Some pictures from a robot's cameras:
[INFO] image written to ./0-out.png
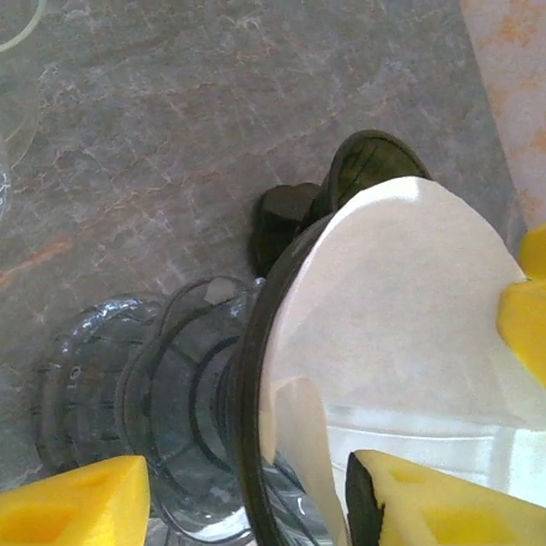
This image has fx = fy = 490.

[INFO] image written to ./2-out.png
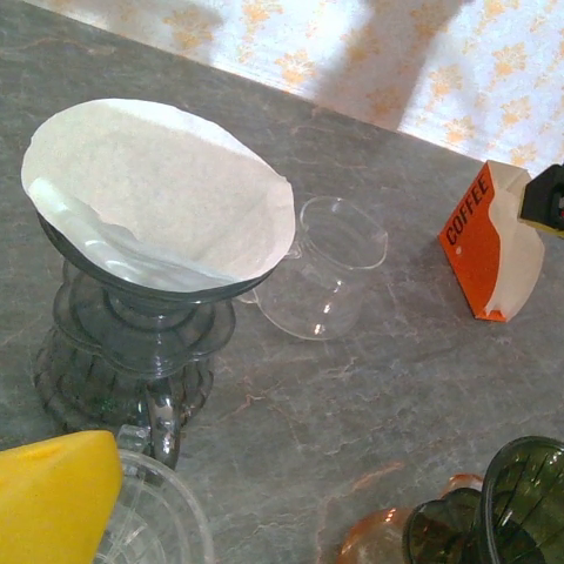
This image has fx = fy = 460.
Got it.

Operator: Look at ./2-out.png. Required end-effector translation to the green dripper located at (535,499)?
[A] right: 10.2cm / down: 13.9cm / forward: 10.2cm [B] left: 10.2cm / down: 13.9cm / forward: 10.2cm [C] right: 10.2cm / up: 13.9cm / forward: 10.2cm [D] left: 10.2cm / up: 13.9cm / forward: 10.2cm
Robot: A
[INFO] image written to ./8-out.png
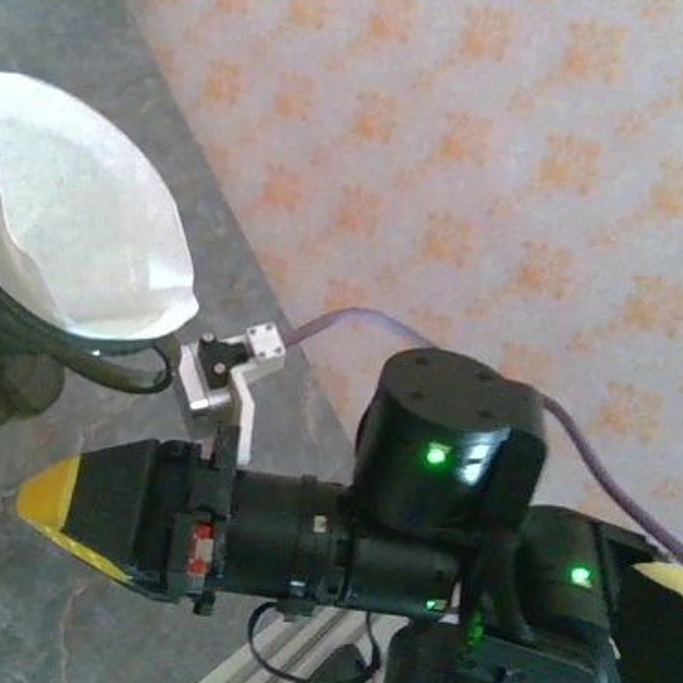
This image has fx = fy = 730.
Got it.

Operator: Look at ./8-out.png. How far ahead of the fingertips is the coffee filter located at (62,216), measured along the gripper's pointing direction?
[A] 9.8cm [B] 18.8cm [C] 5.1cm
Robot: B
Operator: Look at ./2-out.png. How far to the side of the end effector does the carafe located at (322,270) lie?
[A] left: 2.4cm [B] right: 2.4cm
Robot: A
